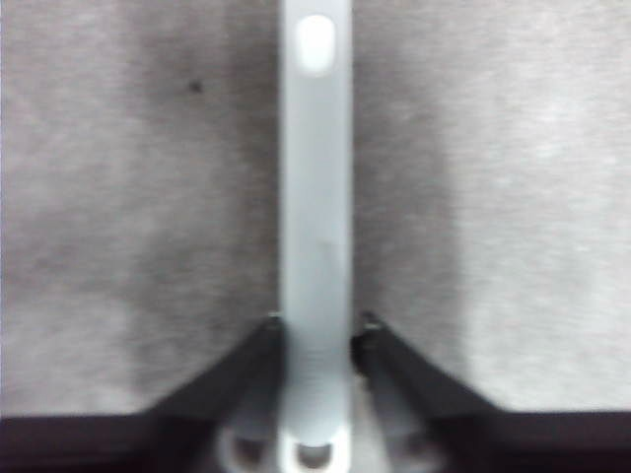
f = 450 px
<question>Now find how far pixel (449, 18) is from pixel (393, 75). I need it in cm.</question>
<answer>That's roughly 2.8 cm.</answer>
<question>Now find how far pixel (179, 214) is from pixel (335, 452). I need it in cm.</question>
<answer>That's roughly 7.9 cm.</answer>
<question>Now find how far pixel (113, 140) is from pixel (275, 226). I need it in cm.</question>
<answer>That's roughly 5.3 cm.</answer>
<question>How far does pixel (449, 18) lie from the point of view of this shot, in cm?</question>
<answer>Approximately 14.9 cm.</answer>
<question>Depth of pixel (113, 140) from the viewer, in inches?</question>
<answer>Around 5.2 in.</answer>
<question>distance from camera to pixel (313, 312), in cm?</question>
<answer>Estimated at 11.6 cm.</answer>
